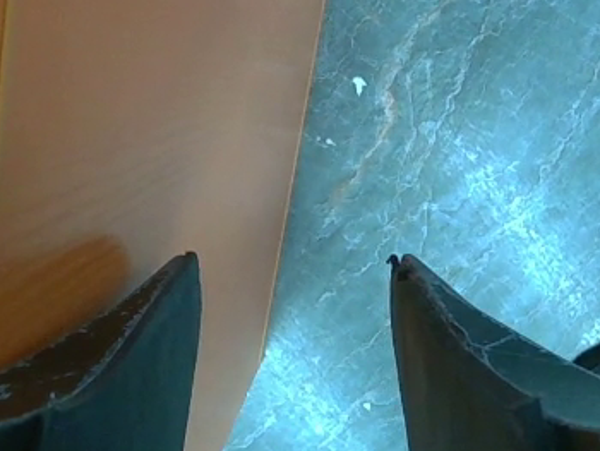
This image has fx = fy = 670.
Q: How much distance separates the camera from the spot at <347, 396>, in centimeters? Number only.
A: 44
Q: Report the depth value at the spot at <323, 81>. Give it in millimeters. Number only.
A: 397
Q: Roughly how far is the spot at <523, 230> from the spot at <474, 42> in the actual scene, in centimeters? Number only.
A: 12
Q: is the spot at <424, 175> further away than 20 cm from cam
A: Yes
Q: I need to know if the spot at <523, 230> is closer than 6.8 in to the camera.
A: No
